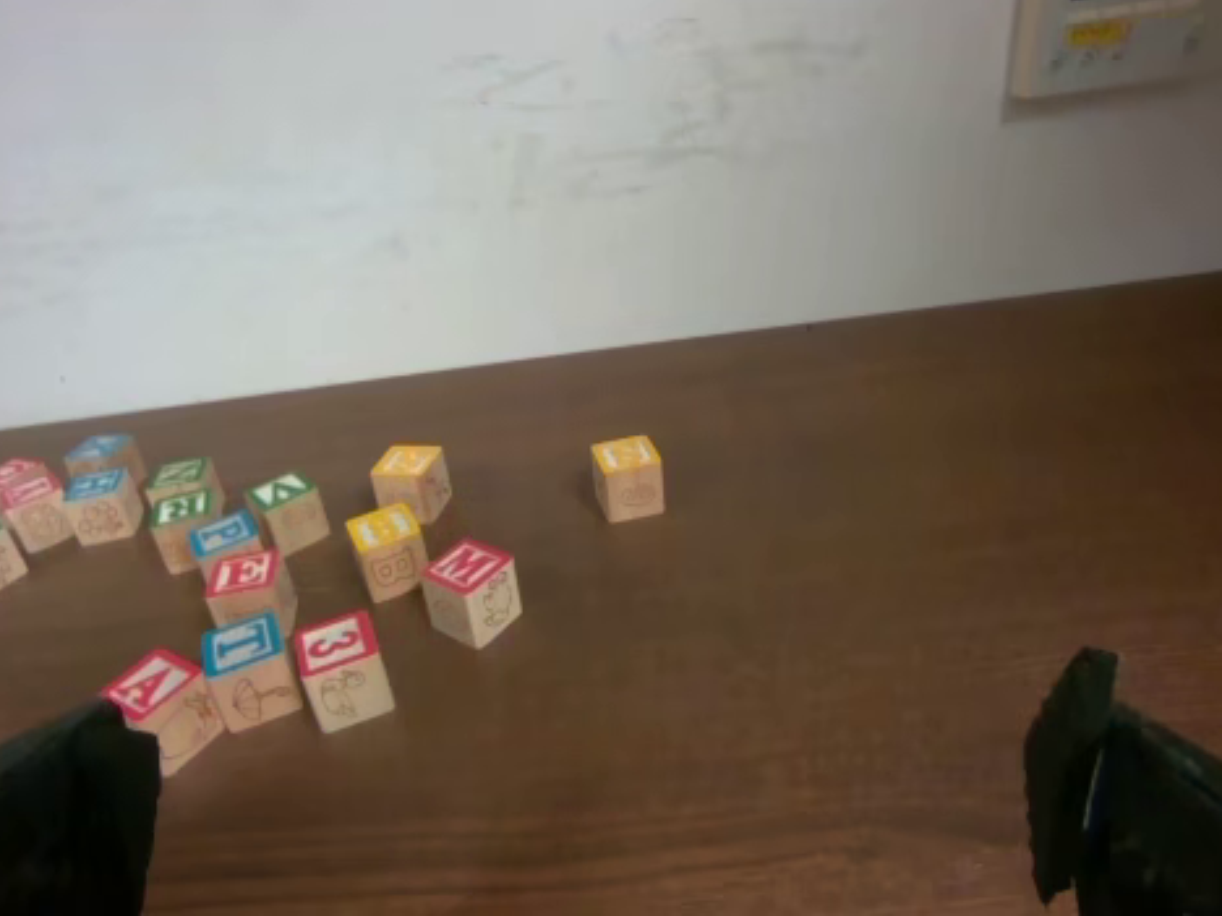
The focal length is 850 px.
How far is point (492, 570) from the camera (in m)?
0.362
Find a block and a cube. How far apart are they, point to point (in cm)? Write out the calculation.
Block: at (338, 656), depth ≈ 32.8 cm
Cube: at (251, 679), depth ≈ 32.9 cm
Offset across the image ≈ 3.6 cm
Depth offset = 32.9 - 32.8 = 0.1 cm
Straight-line distance = sqrt(offset across the image^2 + depth offset^2) = sqrt(3.6^2 + 0.1^2) = 3.6 cm
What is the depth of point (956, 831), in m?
0.265
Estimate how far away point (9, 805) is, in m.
0.076
